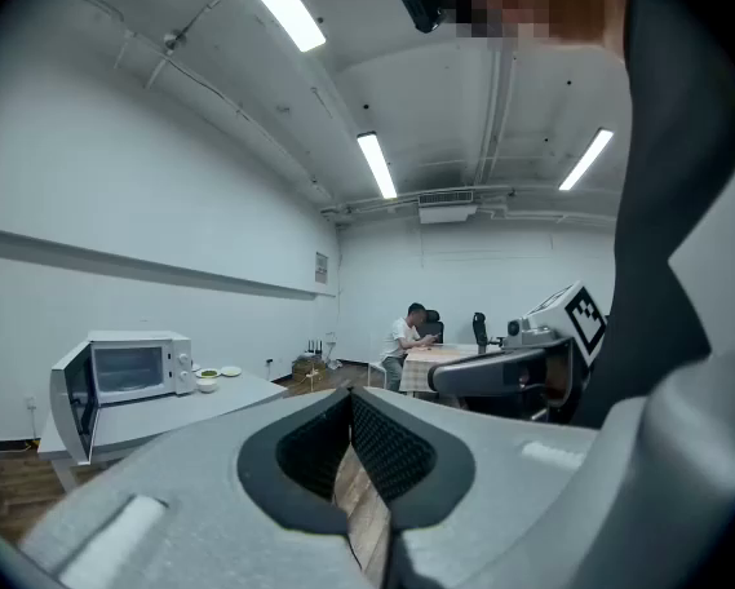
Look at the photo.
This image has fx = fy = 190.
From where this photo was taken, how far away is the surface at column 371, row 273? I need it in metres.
Around 4.09m.

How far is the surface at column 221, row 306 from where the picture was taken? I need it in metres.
I'd say 1.85m.

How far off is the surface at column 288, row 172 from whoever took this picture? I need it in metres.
Estimated at 2.48m.

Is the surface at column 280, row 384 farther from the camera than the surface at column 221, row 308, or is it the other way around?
Looks like the surface at column 280, row 384.

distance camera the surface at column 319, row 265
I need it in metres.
The camera is 3.60m from the surface at column 319, row 265.

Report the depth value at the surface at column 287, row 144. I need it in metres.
Roughly 1.96m.

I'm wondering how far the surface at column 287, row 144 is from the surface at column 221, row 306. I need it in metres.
Around 2.14m, point to point.

